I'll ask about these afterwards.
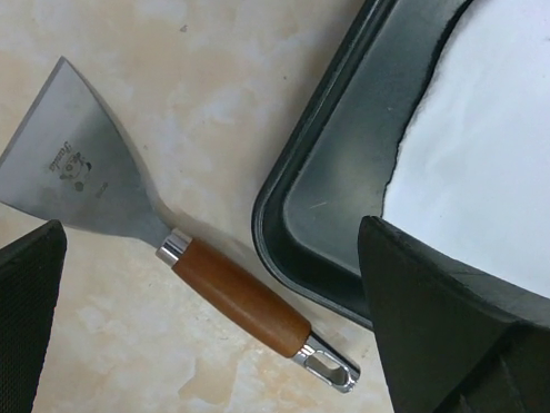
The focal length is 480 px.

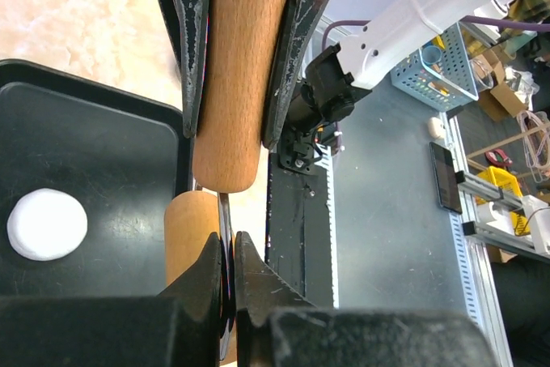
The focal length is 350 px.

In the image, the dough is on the left.
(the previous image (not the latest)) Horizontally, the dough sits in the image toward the right.
